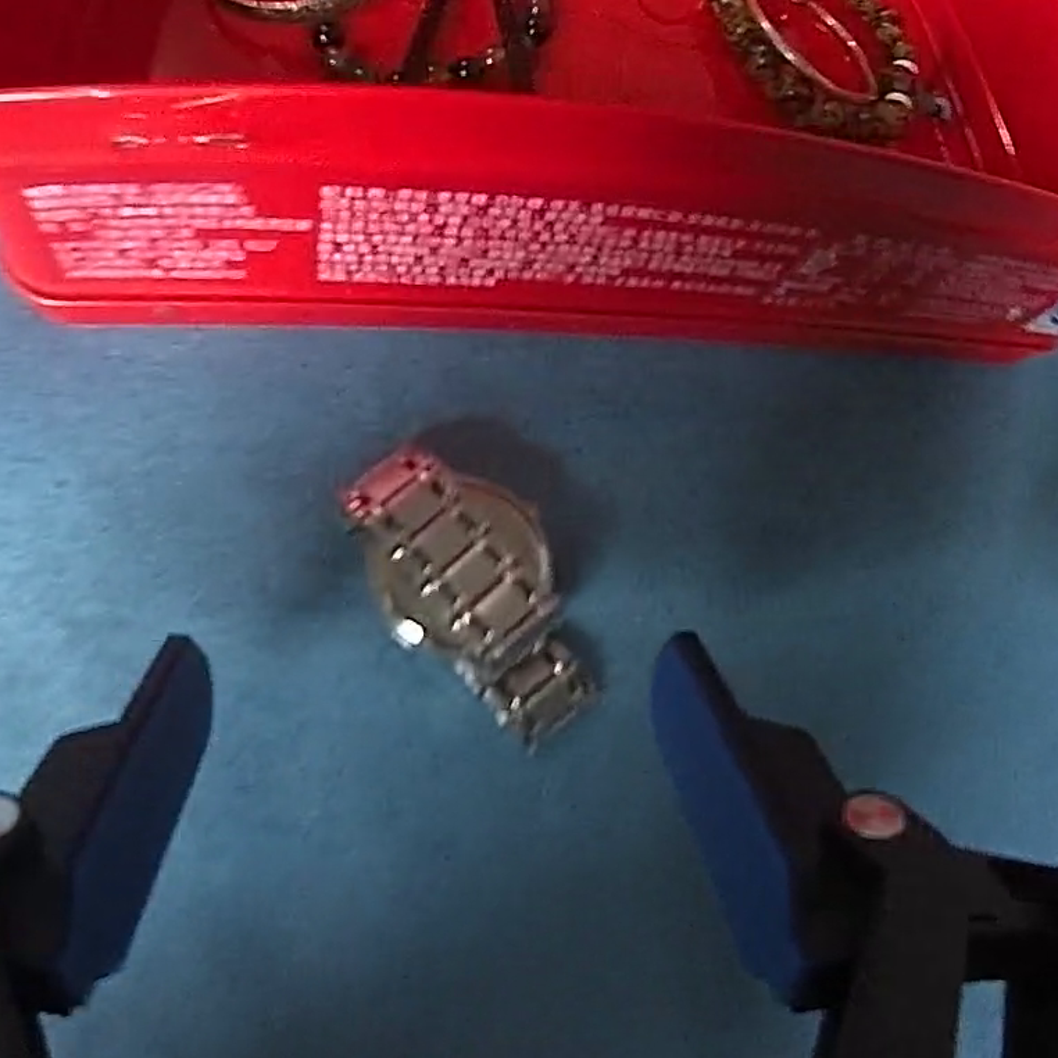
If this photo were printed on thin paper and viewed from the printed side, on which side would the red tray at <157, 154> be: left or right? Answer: left
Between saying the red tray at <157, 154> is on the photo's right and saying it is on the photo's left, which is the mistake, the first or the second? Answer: the first
